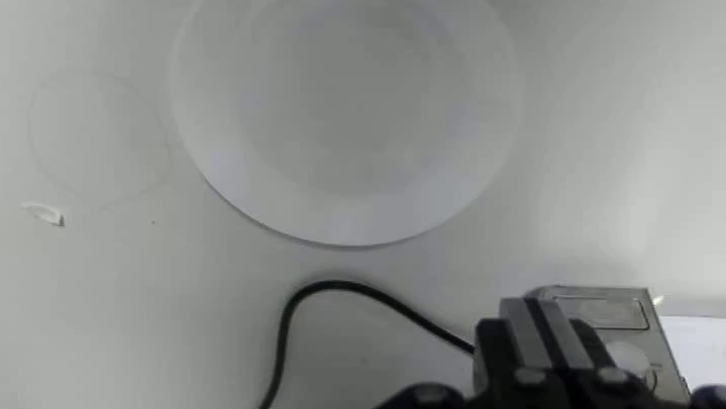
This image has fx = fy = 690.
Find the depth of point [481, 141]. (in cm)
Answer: around 40.5 centimeters
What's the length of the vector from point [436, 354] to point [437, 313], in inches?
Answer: around 1.9 inches
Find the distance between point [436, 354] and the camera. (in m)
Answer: around 0.539 meters
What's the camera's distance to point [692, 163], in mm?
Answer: around 417 millimeters
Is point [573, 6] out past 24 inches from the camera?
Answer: no
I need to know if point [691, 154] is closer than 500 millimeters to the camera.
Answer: yes
